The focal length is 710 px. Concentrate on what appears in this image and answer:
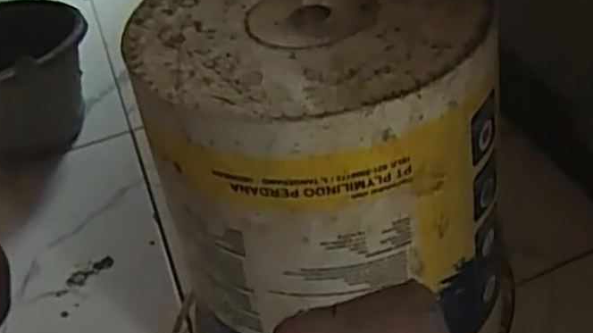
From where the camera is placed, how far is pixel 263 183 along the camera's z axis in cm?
45.2

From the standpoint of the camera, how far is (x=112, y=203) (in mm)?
963

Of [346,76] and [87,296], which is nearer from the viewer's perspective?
[346,76]

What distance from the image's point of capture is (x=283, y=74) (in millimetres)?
462

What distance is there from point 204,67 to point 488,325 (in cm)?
33.9

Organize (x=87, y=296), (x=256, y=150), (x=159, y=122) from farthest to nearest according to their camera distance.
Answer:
1. (x=87, y=296)
2. (x=159, y=122)
3. (x=256, y=150)

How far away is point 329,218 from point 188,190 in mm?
101

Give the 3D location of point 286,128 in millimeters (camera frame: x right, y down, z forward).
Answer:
(-5, -22, 417)

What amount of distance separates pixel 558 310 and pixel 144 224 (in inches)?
19.79

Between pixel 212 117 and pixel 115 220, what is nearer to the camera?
pixel 212 117

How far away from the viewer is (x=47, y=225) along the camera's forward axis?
38.70 inches

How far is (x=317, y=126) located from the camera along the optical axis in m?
0.417

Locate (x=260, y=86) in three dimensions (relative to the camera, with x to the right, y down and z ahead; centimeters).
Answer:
(-2.2, -5.0, 45.0)

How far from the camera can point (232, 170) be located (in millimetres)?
453

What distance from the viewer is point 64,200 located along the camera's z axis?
3.259 feet

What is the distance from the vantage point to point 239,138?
1.418 feet

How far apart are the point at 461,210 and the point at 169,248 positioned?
455 mm

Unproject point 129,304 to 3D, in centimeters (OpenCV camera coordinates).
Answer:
(-17.9, 15.1, 82.9)

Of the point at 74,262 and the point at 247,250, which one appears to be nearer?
the point at 247,250

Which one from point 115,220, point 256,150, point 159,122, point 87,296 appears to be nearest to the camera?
point 256,150

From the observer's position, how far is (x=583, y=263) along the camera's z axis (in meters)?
0.766

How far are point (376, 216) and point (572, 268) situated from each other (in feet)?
1.320

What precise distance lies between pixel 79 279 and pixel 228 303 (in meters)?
0.367
